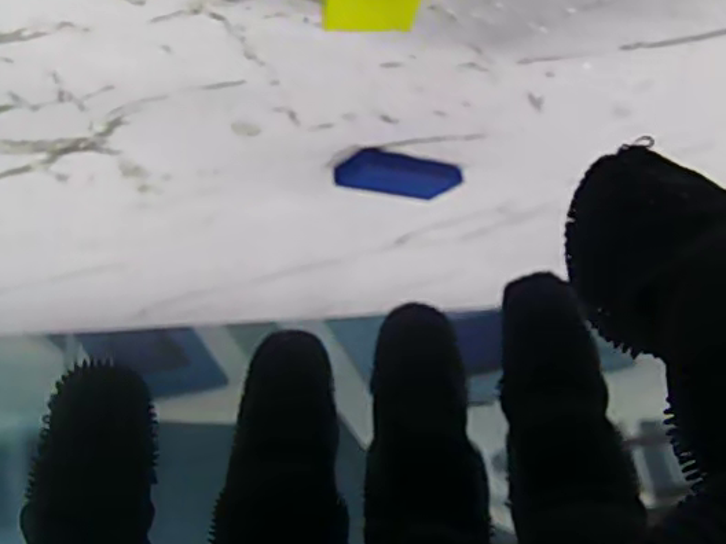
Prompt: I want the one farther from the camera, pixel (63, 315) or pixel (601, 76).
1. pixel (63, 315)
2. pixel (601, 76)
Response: 1

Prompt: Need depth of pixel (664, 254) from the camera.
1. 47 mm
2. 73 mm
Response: 2

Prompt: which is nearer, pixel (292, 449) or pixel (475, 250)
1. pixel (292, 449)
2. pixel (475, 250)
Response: 1

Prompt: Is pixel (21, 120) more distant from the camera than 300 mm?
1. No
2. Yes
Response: 1

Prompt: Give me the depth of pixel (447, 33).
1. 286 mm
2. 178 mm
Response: 2

